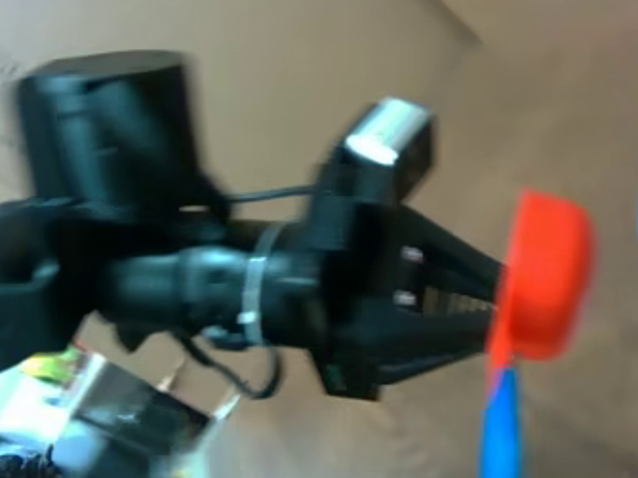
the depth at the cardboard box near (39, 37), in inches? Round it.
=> Around 32in.
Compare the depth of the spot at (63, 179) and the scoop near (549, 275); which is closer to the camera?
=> The scoop near (549, 275).
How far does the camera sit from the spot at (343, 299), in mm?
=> Around 249mm.
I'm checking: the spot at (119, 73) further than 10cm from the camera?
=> Yes.
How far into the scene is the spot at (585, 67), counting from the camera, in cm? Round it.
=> Around 68cm.
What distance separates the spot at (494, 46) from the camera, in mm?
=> Around 927mm.
